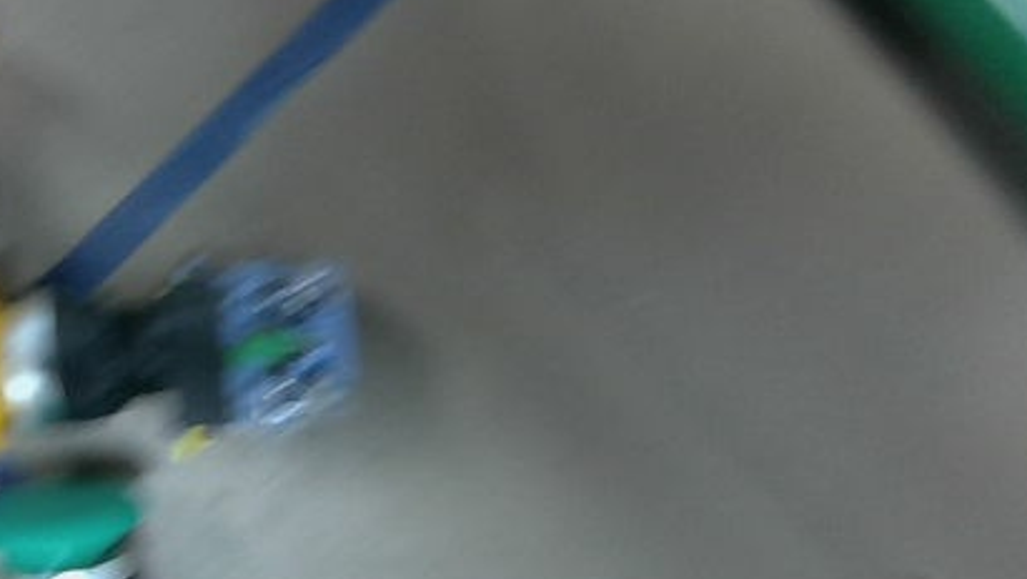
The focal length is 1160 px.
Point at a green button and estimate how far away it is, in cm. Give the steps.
Location: (53, 540)
Edges: (47, 479), (57, 571)
Size in pixels = sqrt((57 - 47)^2 + (571 - 479)^2) = 93 px
Real size ≈ 2.1 cm
Depth = focal length * real size / size in pixels = 1160 * 2.1 / 93 = 26.2 cm
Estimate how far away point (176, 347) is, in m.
0.25
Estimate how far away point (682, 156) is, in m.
0.27
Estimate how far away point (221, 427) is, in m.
0.25
